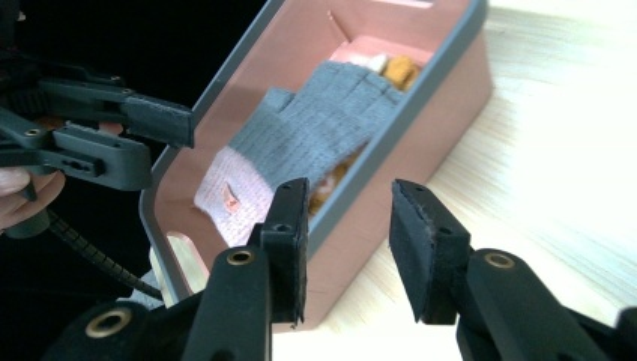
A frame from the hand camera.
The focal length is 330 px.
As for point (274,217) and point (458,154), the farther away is point (458,154).
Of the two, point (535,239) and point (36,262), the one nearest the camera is point (535,239).
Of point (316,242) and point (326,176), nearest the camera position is point (316,242).
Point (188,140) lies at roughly 194 mm from the camera.
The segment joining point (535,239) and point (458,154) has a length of 74 mm.
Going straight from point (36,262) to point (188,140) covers 1227 mm.
